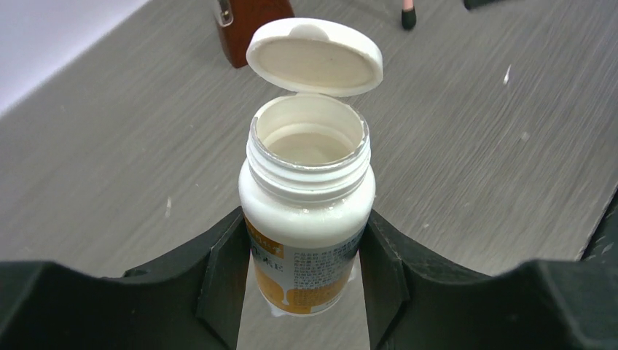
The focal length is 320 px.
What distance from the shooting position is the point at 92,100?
0.46m

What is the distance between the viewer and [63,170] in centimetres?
41.4

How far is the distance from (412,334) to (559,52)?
48.1 cm

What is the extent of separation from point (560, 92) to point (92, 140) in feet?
1.98

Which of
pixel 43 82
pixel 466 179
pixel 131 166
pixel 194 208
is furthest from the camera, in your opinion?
pixel 43 82

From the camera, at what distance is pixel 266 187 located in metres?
0.09

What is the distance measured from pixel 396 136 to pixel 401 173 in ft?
0.16

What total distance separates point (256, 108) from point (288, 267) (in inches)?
13.28

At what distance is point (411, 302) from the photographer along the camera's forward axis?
7.3 cm

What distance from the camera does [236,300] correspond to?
0.12m

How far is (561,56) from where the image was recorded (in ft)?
1.29

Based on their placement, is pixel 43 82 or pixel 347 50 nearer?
pixel 347 50

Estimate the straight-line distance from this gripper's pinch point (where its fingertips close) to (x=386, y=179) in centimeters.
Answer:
22.5

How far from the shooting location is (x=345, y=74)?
0.09 metres

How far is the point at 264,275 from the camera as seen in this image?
12.5 centimetres

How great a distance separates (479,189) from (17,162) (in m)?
0.59

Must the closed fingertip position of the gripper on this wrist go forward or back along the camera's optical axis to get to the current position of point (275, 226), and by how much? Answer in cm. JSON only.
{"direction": "back", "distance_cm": 5.1}

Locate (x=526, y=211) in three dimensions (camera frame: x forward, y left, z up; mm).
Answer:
(321, -224, -36)

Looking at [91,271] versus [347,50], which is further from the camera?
[91,271]

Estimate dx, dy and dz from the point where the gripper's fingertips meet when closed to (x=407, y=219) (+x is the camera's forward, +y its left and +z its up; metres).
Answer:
(0.184, -0.107, -0.028)

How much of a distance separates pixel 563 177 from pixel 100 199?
53.5cm

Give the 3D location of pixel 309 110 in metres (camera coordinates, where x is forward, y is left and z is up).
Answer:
(0.106, 0.000, 0.022)

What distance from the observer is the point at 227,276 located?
10.2 centimetres

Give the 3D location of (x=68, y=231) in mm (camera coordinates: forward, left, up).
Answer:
(375, 289, -67)

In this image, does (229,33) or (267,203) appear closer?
(267,203)

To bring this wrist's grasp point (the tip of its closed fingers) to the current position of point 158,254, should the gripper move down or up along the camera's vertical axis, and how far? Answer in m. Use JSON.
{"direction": "down", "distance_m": 0.070}

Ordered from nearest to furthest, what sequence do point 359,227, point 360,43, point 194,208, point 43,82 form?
point 360,43 < point 359,227 < point 194,208 < point 43,82
